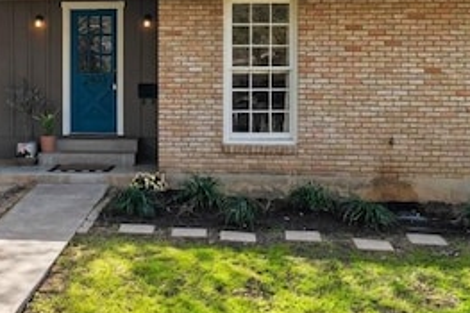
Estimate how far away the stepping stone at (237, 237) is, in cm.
745.3
